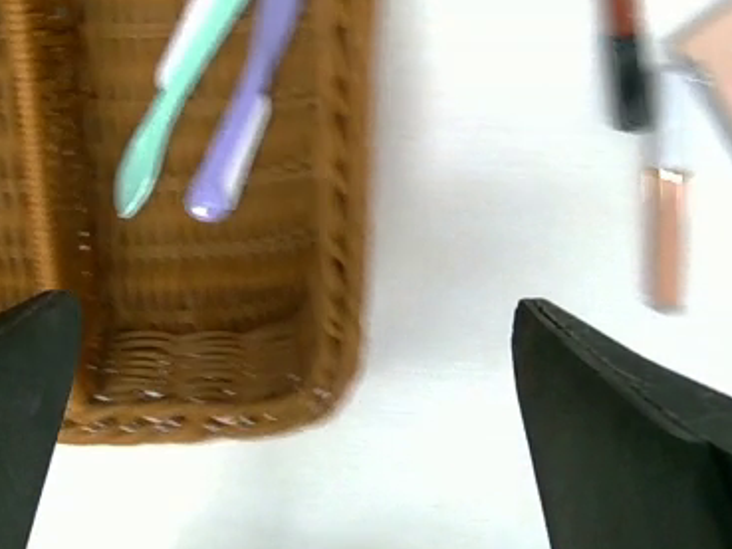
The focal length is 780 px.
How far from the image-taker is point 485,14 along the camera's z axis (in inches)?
11.13

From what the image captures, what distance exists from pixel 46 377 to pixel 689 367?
0.304m

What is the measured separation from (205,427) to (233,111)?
0.374ft

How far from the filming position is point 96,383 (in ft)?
0.942

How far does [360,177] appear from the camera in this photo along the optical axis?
0.243 m

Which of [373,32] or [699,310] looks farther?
[699,310]

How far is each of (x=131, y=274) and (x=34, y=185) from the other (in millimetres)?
79

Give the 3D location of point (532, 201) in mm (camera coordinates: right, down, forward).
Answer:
(67, -30, 317)

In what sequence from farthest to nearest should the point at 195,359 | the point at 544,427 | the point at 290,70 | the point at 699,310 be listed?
1. the point at 699,310
2. the point at 195,359
3. the point at 290,70
4. the point at 544,427

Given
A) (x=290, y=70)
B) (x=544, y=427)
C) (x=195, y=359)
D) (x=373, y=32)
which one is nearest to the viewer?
(x=544, y=427)

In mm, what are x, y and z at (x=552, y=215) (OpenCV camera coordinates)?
(76, -25, 321)

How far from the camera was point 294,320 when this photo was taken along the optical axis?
315 millimetres

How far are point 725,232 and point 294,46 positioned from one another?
0.195 meters

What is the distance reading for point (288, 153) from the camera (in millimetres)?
292

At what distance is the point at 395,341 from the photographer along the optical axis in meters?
0.343

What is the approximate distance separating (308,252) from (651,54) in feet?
0.496

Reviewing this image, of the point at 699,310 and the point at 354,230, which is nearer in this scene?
the point at 354,230

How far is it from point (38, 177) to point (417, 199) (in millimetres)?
146

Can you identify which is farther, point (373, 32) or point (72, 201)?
point (72, 201)

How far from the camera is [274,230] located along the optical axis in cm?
30.4

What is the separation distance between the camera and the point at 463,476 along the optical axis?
379 mm

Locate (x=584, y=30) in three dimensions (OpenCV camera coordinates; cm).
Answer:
(8.1, -9.1, 28.8)

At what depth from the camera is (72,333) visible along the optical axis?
14.6 cm
